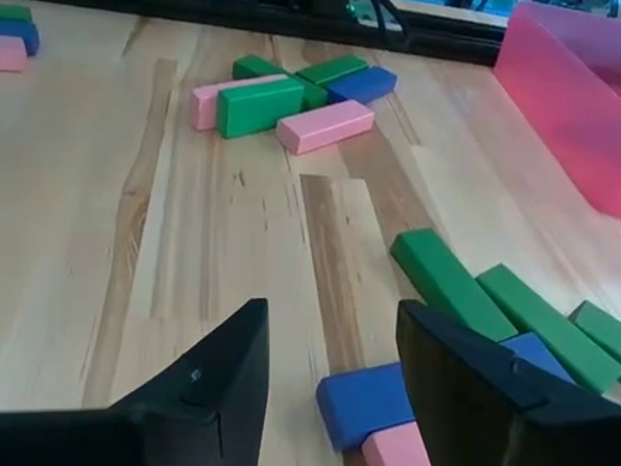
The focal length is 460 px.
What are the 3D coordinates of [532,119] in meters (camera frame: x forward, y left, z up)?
(0.413, -0.198, 0.101)

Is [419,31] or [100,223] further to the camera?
[419,31]

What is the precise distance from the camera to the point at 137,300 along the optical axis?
0.203 metres

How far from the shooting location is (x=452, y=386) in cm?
7.8

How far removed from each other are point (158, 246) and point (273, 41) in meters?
0.282

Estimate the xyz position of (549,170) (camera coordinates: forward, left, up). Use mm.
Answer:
(363, -187, 49)

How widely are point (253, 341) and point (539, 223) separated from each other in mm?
280

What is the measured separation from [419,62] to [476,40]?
0.265ft

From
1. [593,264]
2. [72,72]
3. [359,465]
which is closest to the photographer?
[359,465]

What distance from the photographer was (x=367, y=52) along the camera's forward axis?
458mm

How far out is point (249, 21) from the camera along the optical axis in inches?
17.20

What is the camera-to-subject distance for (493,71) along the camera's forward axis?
19.26 inches

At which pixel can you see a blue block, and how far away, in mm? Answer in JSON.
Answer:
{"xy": [366, 400], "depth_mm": 175}

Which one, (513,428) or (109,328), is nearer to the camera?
(513,428)

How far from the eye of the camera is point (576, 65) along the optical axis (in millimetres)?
356

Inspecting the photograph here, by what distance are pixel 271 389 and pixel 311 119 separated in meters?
0.194

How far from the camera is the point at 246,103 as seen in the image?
0.968ft

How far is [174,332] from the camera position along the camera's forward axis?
0.640 feet
